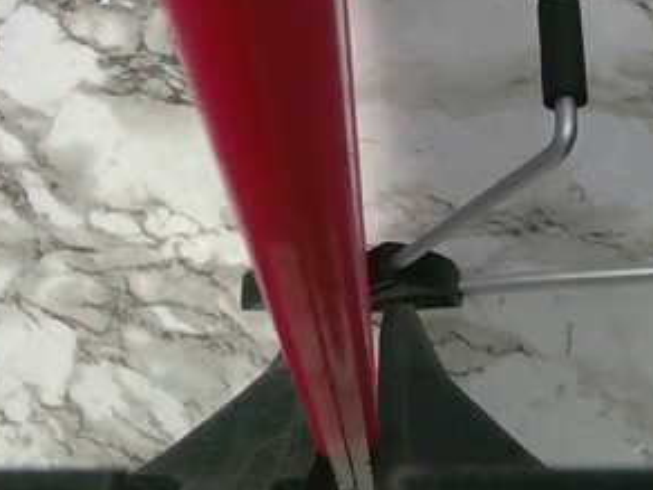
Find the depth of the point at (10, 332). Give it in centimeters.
35.4 centimeters.
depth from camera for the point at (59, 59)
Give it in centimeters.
38.7 centimeters.
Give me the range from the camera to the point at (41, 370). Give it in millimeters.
345 millimeters.
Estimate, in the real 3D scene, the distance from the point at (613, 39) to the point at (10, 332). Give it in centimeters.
25.7 centimeters.
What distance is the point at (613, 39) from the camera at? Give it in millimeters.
315 millimeters.
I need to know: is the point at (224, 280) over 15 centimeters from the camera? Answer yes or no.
Yes.
